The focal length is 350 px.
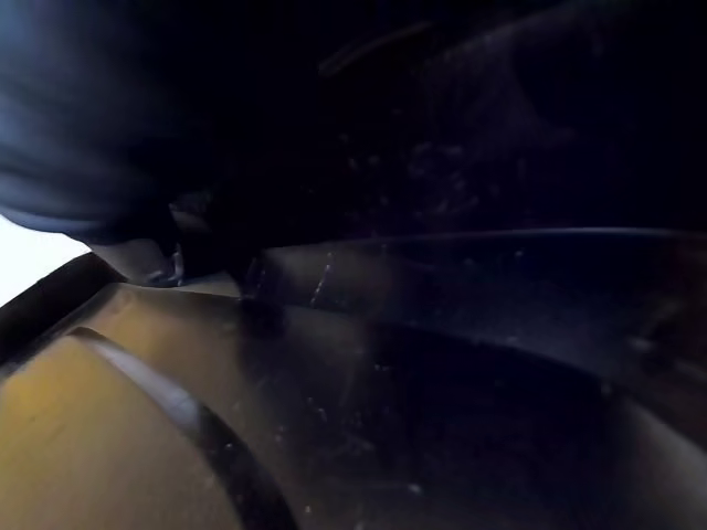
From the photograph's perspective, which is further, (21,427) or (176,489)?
(21,427)

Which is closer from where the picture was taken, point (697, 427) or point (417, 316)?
point (697, 427)

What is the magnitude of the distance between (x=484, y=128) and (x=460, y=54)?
1.5 cm

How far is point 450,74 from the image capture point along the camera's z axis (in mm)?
72

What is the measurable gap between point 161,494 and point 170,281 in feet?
0.240

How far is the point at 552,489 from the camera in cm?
4.9

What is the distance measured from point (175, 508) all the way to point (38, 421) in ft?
0.174

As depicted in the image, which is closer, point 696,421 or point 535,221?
point 696,421

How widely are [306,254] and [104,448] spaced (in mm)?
67

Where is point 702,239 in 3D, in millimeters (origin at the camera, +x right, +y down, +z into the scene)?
(63, -7, 59)

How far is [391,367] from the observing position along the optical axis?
0.240 feet

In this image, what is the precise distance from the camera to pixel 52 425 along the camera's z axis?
84 millimetres

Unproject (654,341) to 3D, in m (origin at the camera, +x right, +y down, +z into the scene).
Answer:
(0.056, 0.010, 0.061)

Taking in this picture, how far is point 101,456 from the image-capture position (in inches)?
2.92

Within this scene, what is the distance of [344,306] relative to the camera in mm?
94

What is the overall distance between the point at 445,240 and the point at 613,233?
0.032m

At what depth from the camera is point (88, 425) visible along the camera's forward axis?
8.1cm

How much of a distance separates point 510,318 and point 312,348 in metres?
0.044

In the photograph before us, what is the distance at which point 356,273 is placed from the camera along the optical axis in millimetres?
94

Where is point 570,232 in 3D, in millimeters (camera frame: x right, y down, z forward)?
(48, -10, 72)

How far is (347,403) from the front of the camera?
0.231 feet
